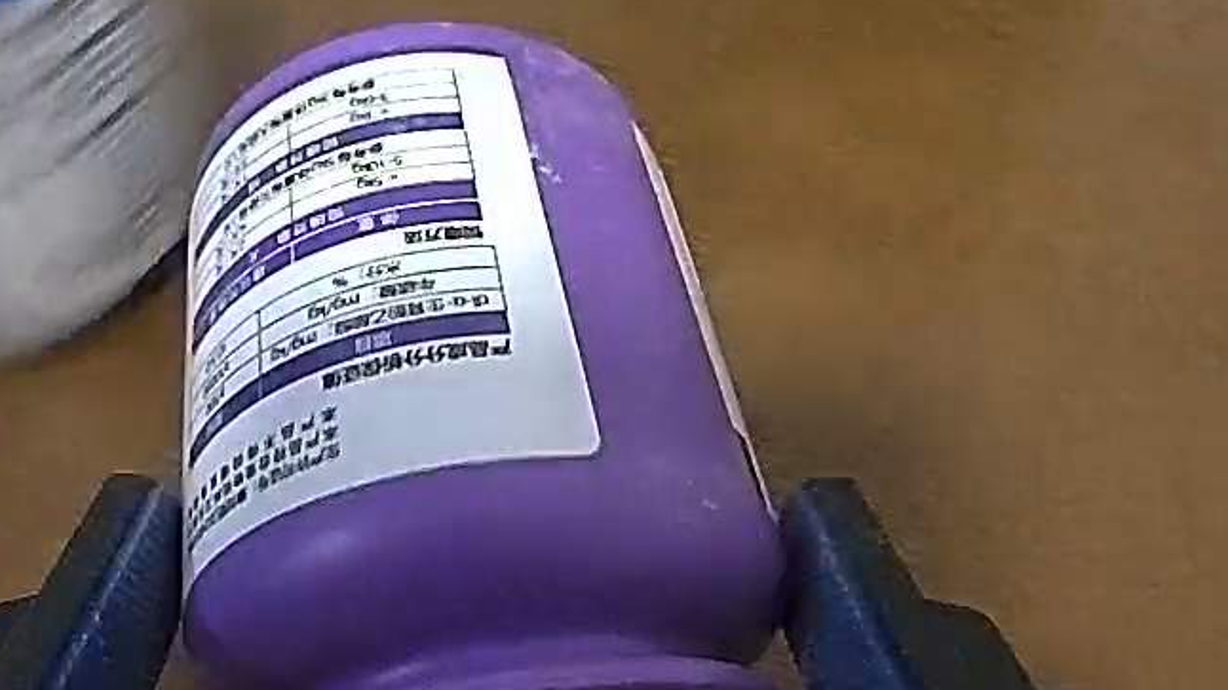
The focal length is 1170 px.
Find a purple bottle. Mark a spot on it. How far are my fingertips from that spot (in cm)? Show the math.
Where the fingertips would meet: pixel (492, 503), depth ≈ 12.9 cm
Purple bottle: pixel (481, 563), depth ≈ 9.2 cm
Ahead = object depth - fingertip depth = 9.2 - 12.9 = -3.7 cm
Right of the fingertips ≈ -0.1 cm
Down from the fingertips ≈ -0.5 cm
Straight-line distance = sqrt(ahead^2 + right^2 + down^2) = sqrt((-3.7)^2 + (-0.1)^2 + (-0.5)^2) = 3.7 cm
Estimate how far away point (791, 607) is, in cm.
10.5
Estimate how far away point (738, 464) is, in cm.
10.6
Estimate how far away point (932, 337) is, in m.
0.185
